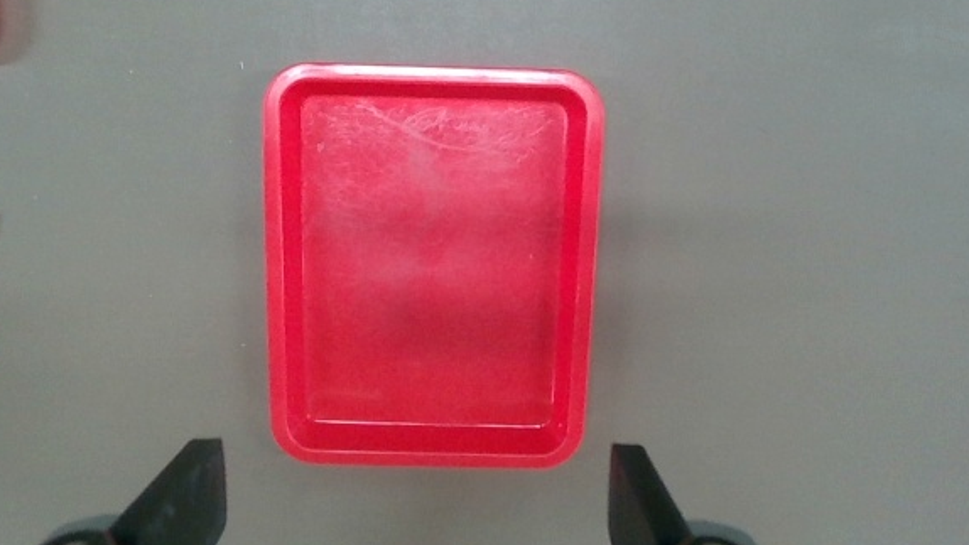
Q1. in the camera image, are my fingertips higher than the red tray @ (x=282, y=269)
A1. No.

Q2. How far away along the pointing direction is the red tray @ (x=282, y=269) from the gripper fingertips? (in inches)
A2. 14 in ahead.

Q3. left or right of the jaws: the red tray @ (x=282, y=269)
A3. Left, as far as I can tell.

